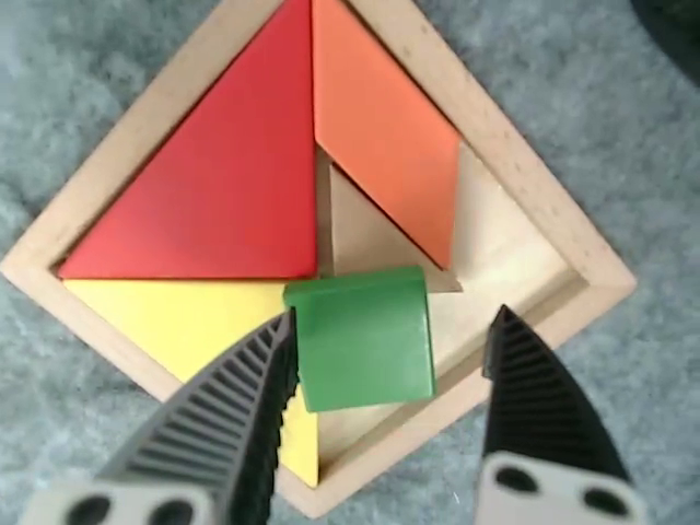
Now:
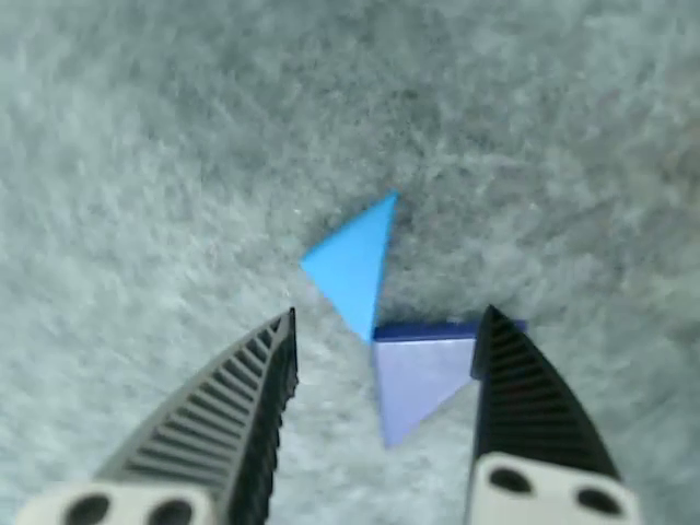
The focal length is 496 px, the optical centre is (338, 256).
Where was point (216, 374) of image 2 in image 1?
on the gripper
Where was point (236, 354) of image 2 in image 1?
on the gripper
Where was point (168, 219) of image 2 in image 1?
out of view
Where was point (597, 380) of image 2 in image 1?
hidden
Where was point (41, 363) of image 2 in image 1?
out of view
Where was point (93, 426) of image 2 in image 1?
out of view
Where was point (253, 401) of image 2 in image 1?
on the gripper
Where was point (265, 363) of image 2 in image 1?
on the gripper
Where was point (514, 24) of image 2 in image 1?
out of view
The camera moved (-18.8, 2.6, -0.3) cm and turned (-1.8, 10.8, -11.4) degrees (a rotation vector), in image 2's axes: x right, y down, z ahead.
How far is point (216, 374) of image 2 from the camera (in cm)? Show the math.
In image 1: it moves with the camera, so can't triangulate
Estimated depth ≈ 9.9 cm
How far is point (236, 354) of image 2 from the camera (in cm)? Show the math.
In image 1: it moves with the camera, so can't triangulate
Estimated depth ≈ 10.5 cm
